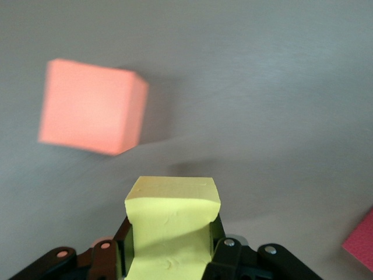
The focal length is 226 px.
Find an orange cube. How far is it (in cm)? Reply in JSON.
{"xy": [90, 106], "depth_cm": 16.2}
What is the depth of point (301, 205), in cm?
23.2
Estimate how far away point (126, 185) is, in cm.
23.1
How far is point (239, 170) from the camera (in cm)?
22.9
